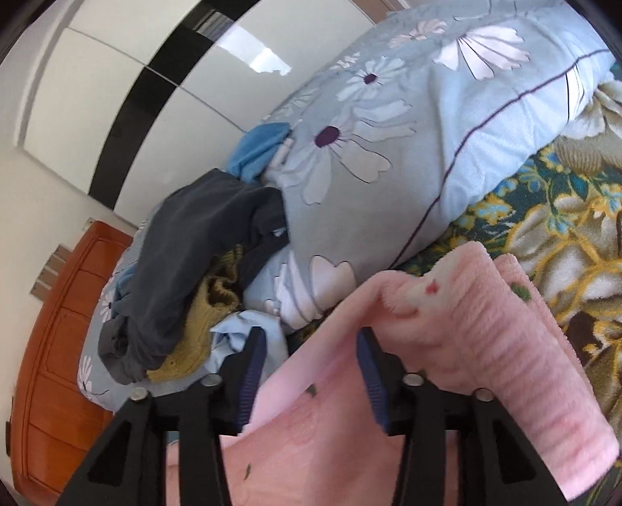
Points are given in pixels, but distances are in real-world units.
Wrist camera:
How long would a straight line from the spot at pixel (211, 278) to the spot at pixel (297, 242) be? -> They're about 111 mm apart.
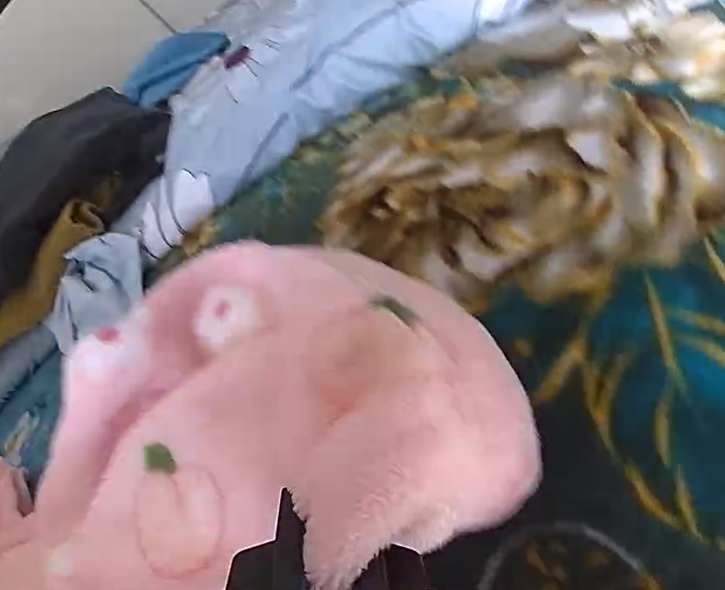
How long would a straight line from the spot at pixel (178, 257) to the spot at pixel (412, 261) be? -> They're about 249 mm apart.
